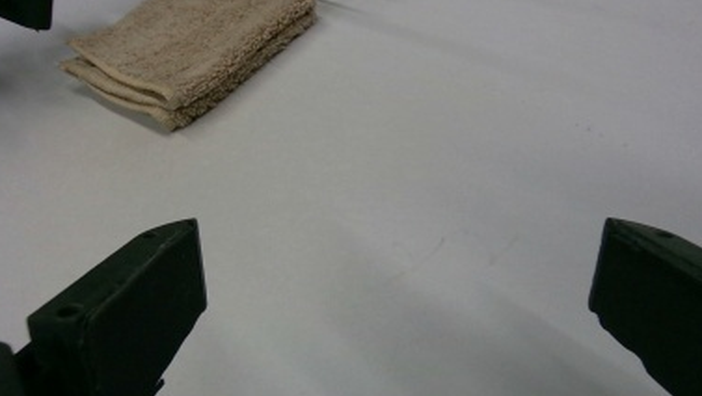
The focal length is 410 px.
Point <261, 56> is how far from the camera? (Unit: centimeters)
Approx. 24.4 centimetres
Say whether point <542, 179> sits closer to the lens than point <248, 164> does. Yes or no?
Yes
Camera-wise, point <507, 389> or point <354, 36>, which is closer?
Point <507, 389>
